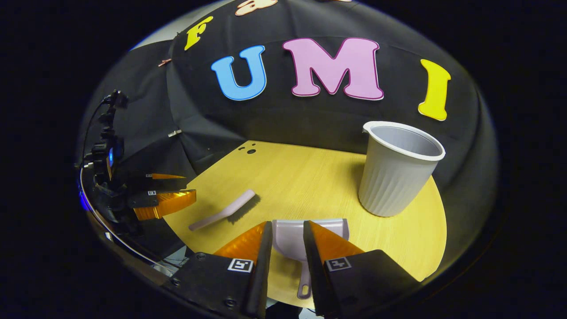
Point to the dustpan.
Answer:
(290, 236)

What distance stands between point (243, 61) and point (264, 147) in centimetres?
51.4

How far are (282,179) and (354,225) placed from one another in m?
0.29

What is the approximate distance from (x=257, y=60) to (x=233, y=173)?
1.753ft

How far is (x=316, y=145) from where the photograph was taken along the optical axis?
0.68m

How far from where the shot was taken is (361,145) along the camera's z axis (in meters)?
0.56

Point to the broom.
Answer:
(226,210)

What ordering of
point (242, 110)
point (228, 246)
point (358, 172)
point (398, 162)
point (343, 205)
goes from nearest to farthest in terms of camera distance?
point (228, 246) → point (398, 162) → point (343, 205) → point (358, 172) → point (242, 110)

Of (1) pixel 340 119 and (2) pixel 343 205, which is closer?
(2) pixel 343 205

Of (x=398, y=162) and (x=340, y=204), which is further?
(x=340, y=204)

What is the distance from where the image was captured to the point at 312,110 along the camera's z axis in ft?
1.76

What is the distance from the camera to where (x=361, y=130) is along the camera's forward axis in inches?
20.16

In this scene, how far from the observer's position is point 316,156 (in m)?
0.61

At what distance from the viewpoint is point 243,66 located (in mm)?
432

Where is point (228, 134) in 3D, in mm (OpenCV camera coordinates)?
(-345, -200, 827)

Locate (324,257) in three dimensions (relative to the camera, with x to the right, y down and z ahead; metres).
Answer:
(0.028, 0.074, 0.075)

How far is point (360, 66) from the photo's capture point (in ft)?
1.00

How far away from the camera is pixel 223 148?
2.873 ft

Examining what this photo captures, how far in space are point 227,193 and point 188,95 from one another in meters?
0.69

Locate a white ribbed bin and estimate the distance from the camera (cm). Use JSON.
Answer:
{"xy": [396, 170], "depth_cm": 20.5}
